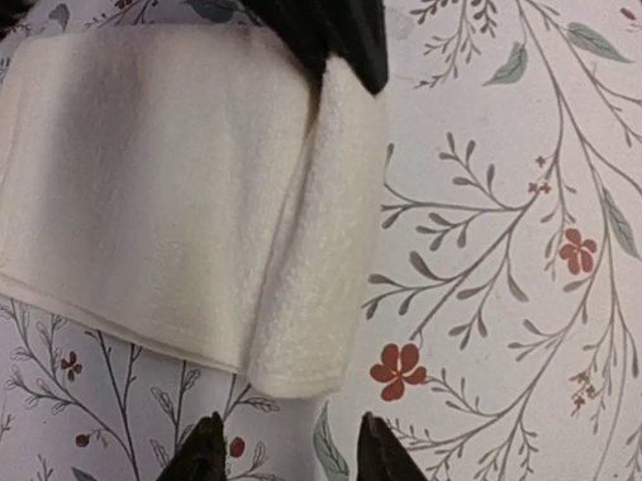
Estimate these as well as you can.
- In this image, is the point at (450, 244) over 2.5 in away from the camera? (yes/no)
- yes
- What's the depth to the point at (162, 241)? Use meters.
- About 0.138 m.
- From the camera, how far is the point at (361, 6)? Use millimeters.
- Roughly 114 mm from the viewpoint.
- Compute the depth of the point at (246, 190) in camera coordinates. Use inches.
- Somewhere near 5.3 in.
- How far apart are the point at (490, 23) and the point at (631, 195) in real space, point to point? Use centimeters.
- About 9.1 cm.
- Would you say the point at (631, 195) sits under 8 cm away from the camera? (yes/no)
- no
